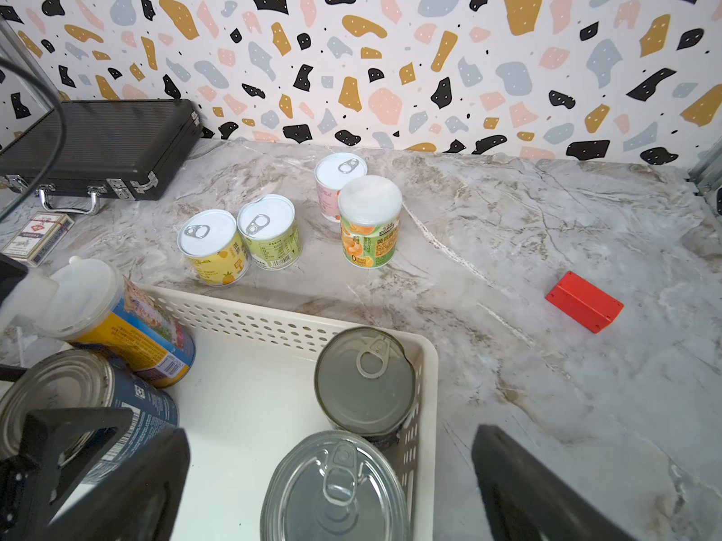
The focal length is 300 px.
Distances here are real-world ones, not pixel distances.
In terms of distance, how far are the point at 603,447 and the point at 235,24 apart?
2.228 ft

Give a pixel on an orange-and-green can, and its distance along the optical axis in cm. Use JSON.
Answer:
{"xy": [370, 221], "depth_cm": 34.4}

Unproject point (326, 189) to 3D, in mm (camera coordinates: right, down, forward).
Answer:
(-49, -104, 414)

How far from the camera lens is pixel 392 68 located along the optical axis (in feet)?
1.582

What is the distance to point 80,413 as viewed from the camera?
0.175m

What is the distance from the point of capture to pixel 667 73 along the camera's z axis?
44.7cm

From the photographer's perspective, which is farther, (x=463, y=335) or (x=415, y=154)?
(x=415, y=154)

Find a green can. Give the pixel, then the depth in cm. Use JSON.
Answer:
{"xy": [269, 230], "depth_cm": 36.9}

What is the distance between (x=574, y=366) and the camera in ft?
1.117

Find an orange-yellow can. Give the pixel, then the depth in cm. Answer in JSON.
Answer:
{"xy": [130, 327], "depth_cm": 24.4}

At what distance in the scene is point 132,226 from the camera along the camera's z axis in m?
0.457

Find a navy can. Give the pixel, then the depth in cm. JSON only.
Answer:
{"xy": [60, 397], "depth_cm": 21.1}

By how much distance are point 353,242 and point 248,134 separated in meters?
0.390

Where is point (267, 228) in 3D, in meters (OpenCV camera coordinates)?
(-0.118, -0.049, 0.371)

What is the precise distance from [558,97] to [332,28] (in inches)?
13.87

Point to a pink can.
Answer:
(334, 186)

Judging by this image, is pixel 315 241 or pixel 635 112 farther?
pixel 635 112

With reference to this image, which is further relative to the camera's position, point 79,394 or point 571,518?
point 79,394

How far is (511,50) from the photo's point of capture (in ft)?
1.467

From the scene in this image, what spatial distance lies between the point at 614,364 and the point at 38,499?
47.9 centimetres

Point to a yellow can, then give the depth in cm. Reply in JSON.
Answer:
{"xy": [210, 244], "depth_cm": 35.7}

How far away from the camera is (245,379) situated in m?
0.324

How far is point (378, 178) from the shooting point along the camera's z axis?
37.6 centimetres
